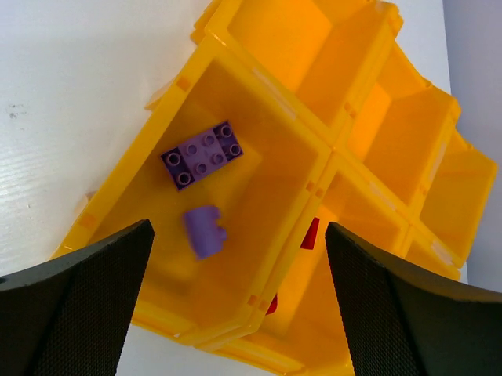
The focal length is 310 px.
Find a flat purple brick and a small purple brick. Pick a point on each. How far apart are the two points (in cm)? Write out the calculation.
Flat purple brick: at (201, 155), depth ≈ 23.4 cm
Small purple brick: at (205, 232), depth ≈ 23.8 cm
Difference in the image plane ≈ 5.9 cm
Depth difference = 23.8 - 23.4 = 0.4 cm
Distance = sqrt(difference in the image plane^2 + depth difference^2) = sqrt(5.9^2 + 0.4^2) = 5.9 cm
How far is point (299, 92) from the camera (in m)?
0.29
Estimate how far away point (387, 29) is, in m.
0.25
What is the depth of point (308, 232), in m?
0.29
